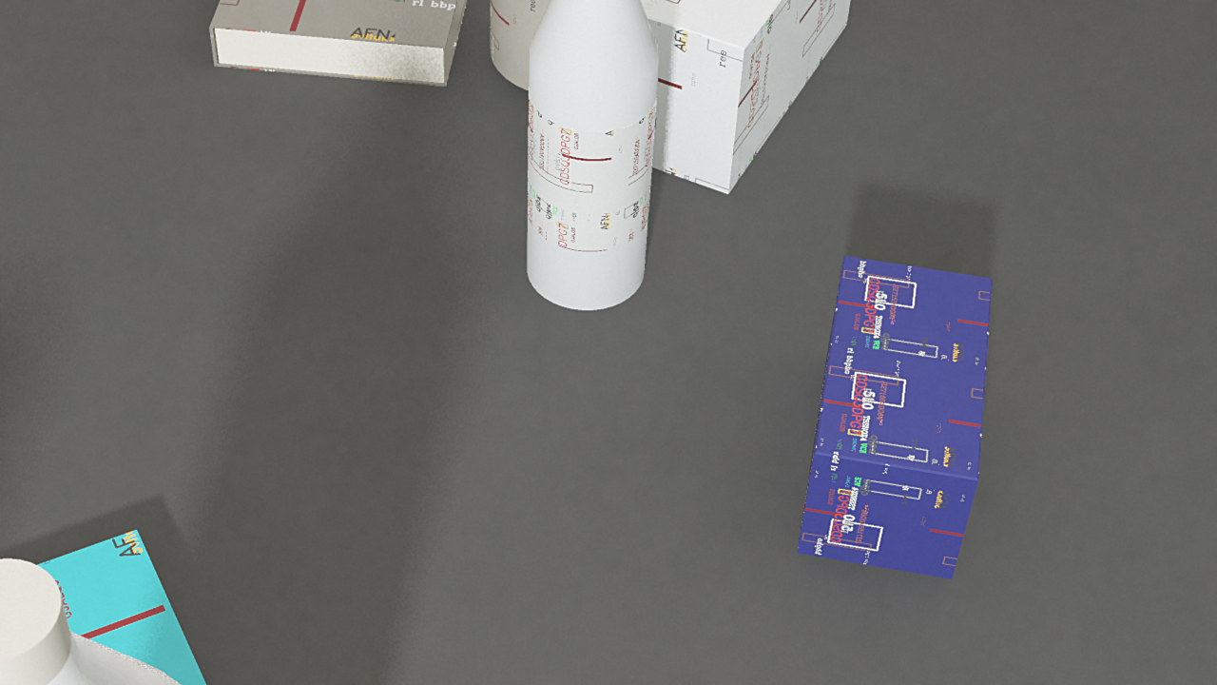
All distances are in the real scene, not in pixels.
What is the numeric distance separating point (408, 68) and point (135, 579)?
0.381 m

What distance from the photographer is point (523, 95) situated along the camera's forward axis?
1090mm

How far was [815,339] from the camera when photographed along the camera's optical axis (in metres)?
0.965

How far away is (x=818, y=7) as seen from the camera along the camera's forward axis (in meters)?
1.071

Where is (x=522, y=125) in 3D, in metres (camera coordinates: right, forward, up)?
(-0.047, 1.072, 0.120)

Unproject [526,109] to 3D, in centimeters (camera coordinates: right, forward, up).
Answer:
(-4.6, 108.1, 12.9)

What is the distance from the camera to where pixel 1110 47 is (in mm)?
1142

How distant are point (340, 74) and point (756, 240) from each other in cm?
26.1

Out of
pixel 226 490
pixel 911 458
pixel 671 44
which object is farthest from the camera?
pixel 671 44

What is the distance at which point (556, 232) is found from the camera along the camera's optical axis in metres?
0.941

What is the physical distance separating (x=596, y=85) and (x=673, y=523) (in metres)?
0.201

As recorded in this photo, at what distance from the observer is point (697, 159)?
103.1 cm

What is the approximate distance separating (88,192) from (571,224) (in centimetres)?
27.0

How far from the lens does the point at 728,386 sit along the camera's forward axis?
940mm

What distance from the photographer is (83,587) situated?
81.3 centimetres

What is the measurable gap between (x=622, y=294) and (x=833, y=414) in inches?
6.82

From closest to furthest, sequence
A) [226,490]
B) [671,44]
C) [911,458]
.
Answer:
[911,458], [226,490], [671,44]

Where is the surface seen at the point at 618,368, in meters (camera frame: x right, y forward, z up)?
(0.005, 0.946, -0.013)

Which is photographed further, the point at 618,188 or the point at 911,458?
the point at 618,188

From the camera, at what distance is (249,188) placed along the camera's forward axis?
1.026 m

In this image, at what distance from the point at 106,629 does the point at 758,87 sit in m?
0.438

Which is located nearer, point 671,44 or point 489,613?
point 489,613
